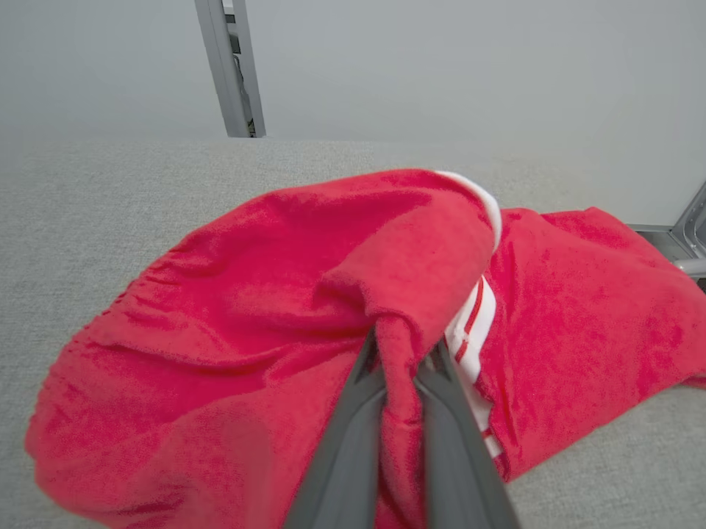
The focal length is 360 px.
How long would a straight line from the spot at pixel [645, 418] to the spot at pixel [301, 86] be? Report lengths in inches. About 23.4 inches
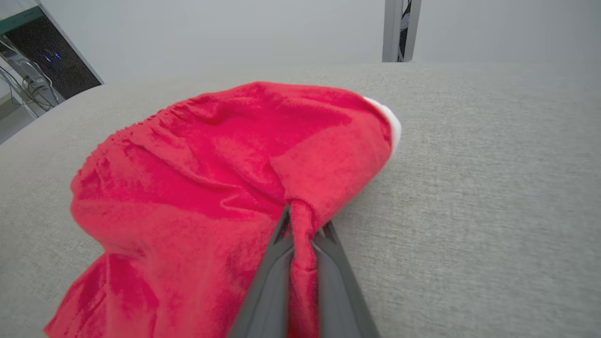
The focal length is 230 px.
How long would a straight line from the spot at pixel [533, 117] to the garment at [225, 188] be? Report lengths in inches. About 8.6 inches
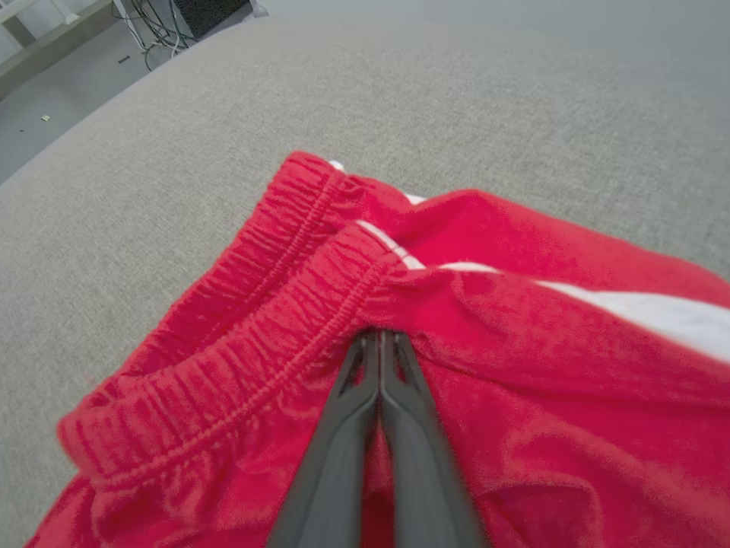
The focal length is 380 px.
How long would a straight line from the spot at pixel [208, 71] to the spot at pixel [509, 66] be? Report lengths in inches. About 9.6 inches
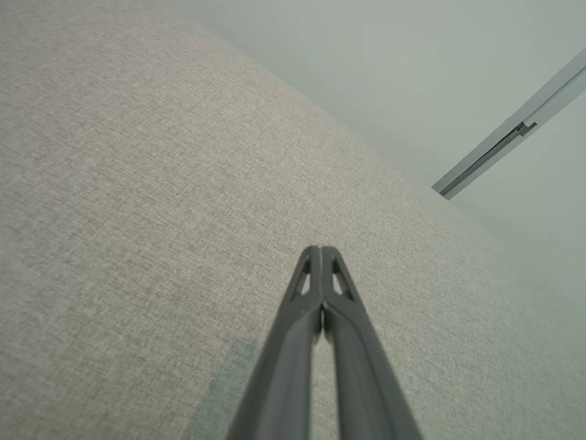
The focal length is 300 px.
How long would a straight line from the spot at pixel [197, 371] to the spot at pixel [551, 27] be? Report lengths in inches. About 26.1 inches
